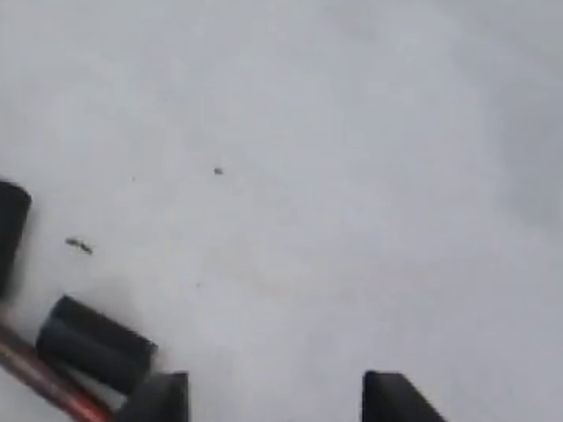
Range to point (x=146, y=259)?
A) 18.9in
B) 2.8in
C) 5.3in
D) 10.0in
D)
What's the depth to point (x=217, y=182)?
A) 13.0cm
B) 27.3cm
B)
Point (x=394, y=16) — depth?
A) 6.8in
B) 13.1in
B)
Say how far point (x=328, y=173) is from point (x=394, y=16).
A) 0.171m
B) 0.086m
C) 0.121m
B)
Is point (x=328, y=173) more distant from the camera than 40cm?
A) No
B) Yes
A)
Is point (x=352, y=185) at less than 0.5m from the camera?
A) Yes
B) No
A)
